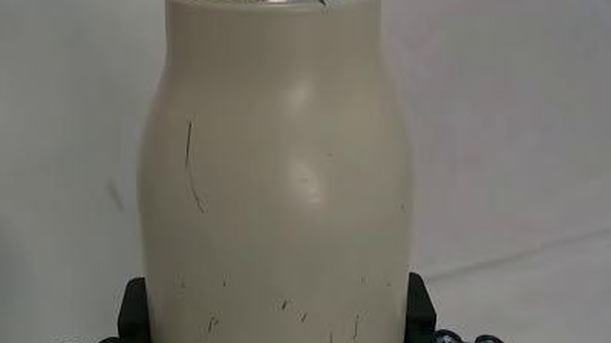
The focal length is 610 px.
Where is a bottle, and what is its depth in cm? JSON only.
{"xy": [274, 170], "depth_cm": 12.1}
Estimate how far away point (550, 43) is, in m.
0.454
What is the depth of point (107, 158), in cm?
36.8
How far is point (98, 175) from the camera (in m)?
0.353
